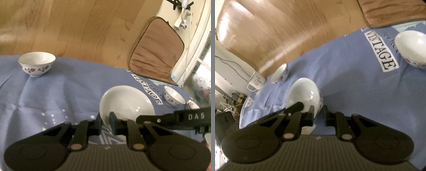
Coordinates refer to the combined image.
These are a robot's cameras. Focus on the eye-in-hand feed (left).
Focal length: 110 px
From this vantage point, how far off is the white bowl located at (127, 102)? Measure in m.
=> 0.165 m
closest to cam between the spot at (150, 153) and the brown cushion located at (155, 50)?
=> the spot at (150, 153)
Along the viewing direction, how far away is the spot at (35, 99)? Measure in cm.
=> 15.0 cm
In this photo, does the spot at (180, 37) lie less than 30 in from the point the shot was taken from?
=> yes
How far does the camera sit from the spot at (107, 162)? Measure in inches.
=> 1.8 in
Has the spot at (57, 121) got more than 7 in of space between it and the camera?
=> no
